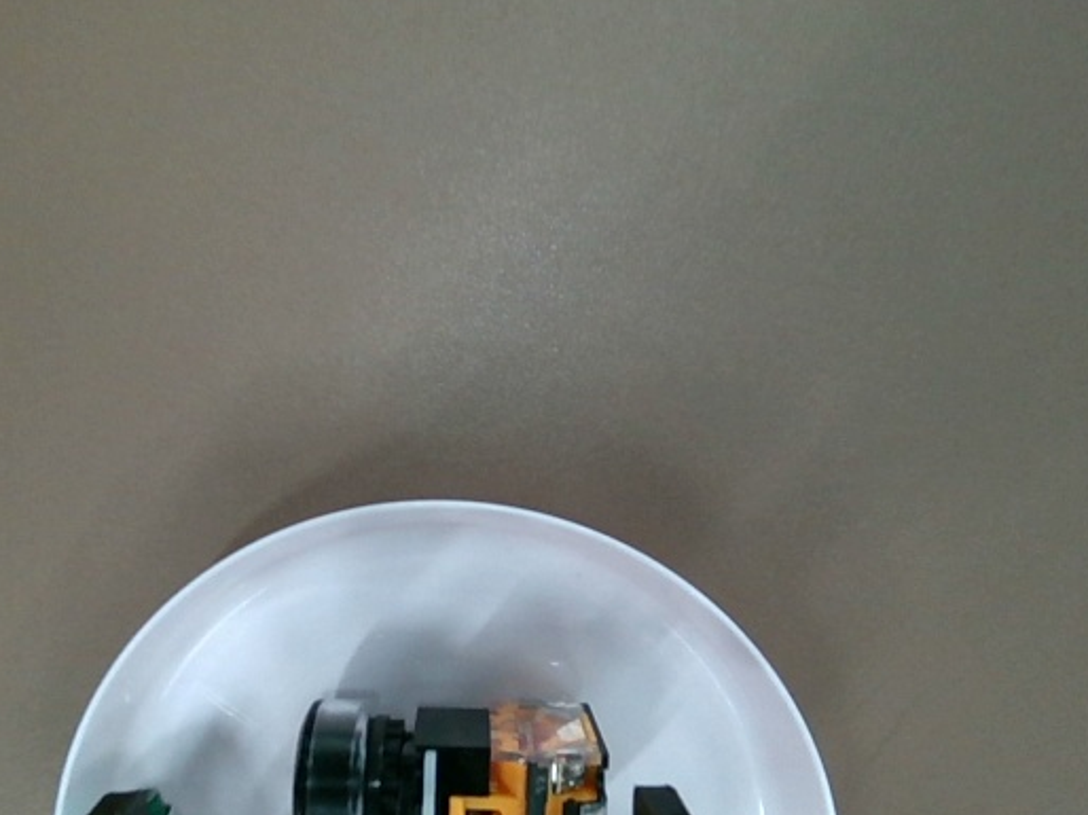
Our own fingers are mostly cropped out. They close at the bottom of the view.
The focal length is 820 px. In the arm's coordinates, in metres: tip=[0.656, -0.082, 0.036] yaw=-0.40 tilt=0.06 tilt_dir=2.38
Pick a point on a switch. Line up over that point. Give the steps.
Switch: pixel (451, 788)
Going straight down, the gripper lands at: (399, 772)
Offset right in the picture ≈ 0.011 m
Offset up in the picture ≈ -0.002 m
Picture right, in the arm's axes = (cos(yaw), sin(yaw)) = (cos(-0.40), sin(-0.40)) = (0.921, -0.389)
Picture up, in the arm's axes = (-sin(yaw), cos(yaw)) = (0.389, 0.921)
Move = offset right · picture right + offset up · picture up = 0.011 · (0.921, -0.389) + (-0.002) · (0.389, 0.921) = (0.009, -0.006) m
Target = tip + move = (0.656, -0.082) + (0.009, -0.006) = (0.665, -0.088) m
Length of the move = √(0.009² + (-0.006)²) = 0.011 m
Lined up before the move (within 0.02 m)? 0.011 < 0.02, so yes
